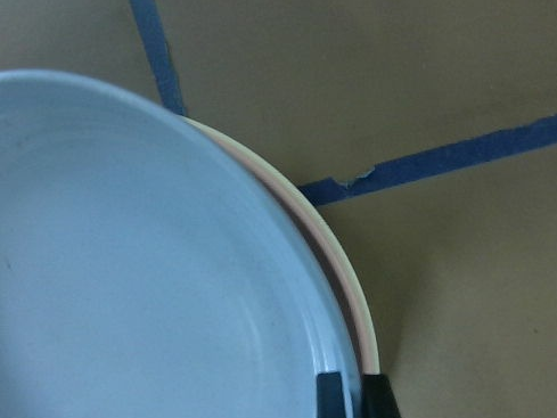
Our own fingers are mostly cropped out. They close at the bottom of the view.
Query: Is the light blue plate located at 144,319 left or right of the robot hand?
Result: From what I can see, left.
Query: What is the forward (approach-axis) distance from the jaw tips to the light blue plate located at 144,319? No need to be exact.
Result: Approximately 2 inches.
